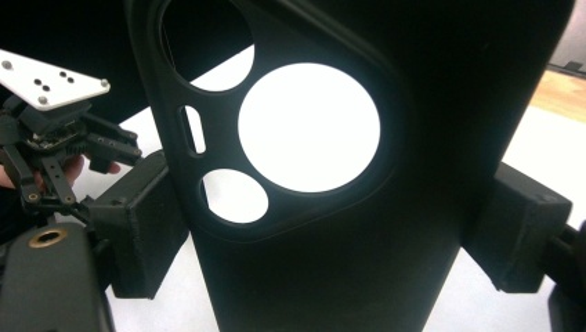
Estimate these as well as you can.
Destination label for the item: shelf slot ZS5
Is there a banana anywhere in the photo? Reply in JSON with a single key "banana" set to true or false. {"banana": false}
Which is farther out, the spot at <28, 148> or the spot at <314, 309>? The spot at <28, 148>.
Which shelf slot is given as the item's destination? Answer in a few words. Shelf slot ZS5
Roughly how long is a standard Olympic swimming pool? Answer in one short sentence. An Olympic swimming pool is 50 metres long.
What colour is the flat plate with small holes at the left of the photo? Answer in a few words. White
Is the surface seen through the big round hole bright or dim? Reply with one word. Bright
